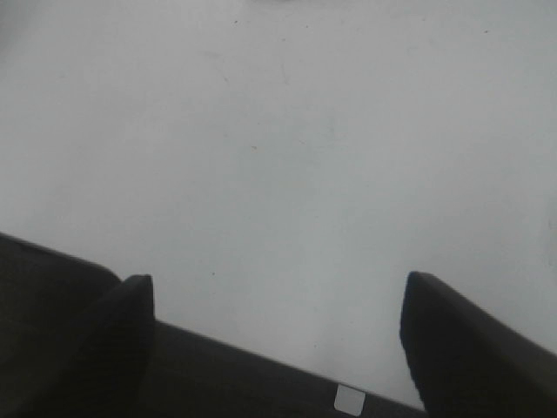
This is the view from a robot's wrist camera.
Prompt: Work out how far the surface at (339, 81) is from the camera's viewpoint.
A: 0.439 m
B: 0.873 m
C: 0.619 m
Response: A

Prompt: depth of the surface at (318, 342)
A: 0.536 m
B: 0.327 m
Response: B

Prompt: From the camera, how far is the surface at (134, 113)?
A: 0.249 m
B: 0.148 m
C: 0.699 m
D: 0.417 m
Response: D

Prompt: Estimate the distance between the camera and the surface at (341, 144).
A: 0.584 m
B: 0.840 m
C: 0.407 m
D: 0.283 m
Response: C

